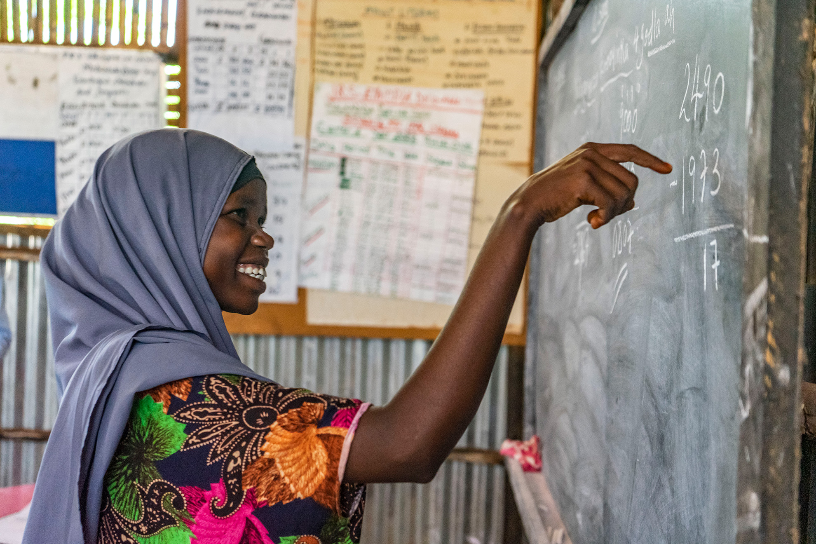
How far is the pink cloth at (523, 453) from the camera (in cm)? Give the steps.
Endpoints: (499, 453), (540, 453)
Physical size ~ 14.7 cm
Size in the image = 540 - 499 = 41 px
Focal length ~ 600 px
Depth = focal length * physical size / size in the image = 600 * 14.7 / 41 = 215.1 cm
